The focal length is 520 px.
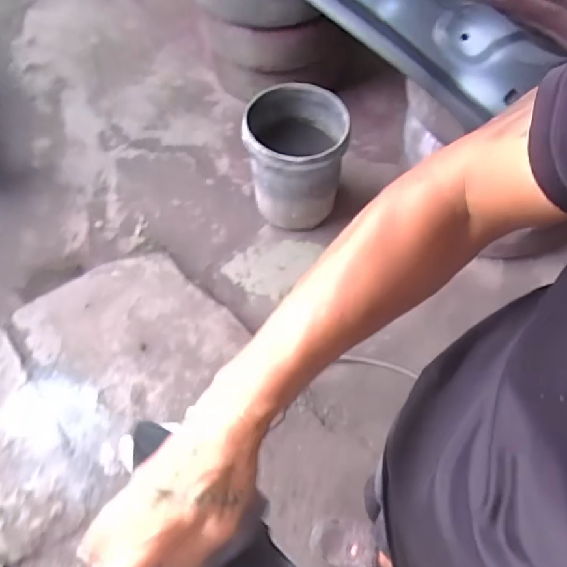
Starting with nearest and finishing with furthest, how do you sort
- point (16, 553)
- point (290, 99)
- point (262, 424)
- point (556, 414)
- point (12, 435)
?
point (556, 414) → point (262, 424) → point (16, 553) → point (12, 435) → point (290, 99)

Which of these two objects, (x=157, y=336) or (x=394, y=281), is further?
(x=157, y=336)

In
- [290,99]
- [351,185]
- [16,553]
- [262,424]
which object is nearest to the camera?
[262,424]

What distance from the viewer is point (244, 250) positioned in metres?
1.660

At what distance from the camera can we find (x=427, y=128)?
1379 millimetres

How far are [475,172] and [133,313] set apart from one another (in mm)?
1275

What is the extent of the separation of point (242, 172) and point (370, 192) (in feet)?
1.466

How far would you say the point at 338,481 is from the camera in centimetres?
124.5

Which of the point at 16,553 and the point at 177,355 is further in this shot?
the point at 177,355

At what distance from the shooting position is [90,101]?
197.1 cm

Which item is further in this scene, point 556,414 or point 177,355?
point 177,355

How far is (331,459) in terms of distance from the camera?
1312mm

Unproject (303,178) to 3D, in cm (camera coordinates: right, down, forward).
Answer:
(5.8, -29.2, 144.1)

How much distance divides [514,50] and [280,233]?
82.1 centimetres

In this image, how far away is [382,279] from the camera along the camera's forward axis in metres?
0.368

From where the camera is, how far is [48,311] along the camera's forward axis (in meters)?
1.529

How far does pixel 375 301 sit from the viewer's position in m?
0.374

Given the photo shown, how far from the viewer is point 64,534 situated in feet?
3.914

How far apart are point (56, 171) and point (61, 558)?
1.180m

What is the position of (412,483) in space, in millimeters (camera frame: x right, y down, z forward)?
(97, 150, 382)

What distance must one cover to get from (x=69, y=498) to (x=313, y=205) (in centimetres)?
99.3

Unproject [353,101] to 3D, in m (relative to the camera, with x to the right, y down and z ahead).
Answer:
(0.268, -0.686, 1.944)

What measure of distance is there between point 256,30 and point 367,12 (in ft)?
1.706
